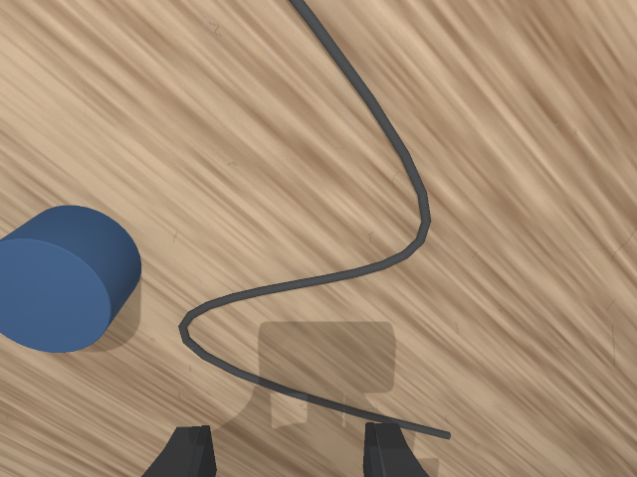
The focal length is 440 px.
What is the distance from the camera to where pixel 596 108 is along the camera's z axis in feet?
0.66

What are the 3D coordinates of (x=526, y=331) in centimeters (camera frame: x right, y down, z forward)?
(12.1, 5.4, 25.6)

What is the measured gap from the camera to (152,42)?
0.19 metres

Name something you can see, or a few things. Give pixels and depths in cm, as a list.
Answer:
- cylinder [65,278]: 19.3 cm

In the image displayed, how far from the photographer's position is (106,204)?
0.22 meters

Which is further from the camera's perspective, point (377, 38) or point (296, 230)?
point (296, 230)

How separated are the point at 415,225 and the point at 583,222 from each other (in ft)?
0.28

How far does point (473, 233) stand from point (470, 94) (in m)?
0.07

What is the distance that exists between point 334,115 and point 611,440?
288 mm

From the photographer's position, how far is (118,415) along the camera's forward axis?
0.28m

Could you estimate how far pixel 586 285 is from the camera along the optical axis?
24.3cm

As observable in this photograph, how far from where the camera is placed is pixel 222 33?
0.614 feet

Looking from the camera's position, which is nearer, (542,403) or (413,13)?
(413,13)

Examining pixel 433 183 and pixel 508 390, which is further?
pixel 508 390

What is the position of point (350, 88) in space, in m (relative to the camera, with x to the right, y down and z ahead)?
(0.015, -0.067, 0.197)

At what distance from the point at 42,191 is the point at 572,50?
0.26m

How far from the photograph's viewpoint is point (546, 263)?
0.24 metres

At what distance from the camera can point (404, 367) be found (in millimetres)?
268
